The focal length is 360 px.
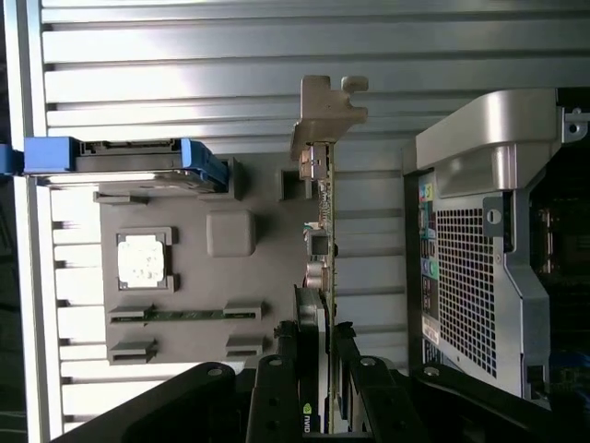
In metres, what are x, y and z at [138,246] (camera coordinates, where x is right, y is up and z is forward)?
(-0.149, -0.020, 0.346)

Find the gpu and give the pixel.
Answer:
[323, 232]

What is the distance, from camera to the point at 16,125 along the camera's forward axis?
36.6cm

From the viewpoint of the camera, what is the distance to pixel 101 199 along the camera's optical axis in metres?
0.32

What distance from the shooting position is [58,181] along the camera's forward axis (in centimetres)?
21.8

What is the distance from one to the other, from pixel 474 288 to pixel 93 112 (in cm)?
38.7

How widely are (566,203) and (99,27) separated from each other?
50.3 cm

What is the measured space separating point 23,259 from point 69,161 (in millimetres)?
228

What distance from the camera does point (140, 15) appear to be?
1.204ft

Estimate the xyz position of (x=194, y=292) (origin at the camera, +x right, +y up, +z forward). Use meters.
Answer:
(-0.100, -0.066, 0.363)

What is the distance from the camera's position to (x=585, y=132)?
206mm

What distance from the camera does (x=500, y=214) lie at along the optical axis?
0.720 ft

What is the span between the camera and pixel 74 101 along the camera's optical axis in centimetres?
36.8

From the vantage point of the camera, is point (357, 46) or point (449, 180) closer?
point (449, 180)

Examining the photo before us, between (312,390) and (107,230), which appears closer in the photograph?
(312,390)

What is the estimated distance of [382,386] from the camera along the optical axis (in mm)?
93

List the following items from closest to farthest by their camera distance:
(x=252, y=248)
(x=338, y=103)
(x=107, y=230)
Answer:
(x=338, y=103)
(x=252, y=248)
(x=107, y=230)

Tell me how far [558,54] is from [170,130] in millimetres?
406
